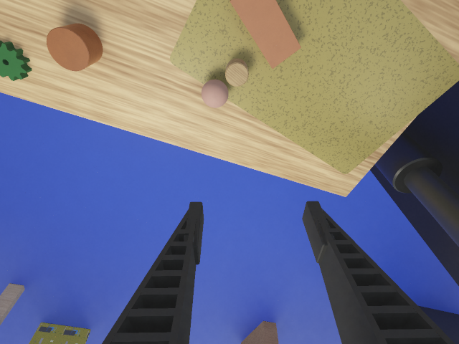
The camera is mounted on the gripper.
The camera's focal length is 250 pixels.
gripper tip distance to the cylinder at column 74, row 46: 344 millimetres.
the gear L-R distance from jaws: 334 millimetres to the left.
the gear approach depth from the jaw tips: 298 millimetres.
side offset from the fingertips to the ball: 33 millimetres to the left.
tool tip to the block along axis: 280 millimetres.
